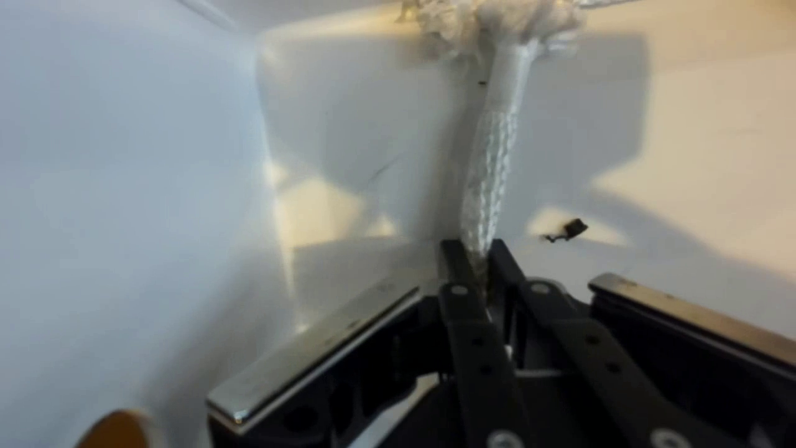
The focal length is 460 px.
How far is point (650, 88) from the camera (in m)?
0.166
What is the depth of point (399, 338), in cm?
11.9
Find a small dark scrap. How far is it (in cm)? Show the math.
Location: (575, 228)
Edges: (549, 241), (584, 222)
Apparent size = √((584 − 549)² + (241 − 222)²) = 40 px
Real size ≈ 1.5 cm
Depth = focal length × real size / apparent size = 460 × 1.5 / 40 = 17.2 cm
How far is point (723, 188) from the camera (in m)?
0.173
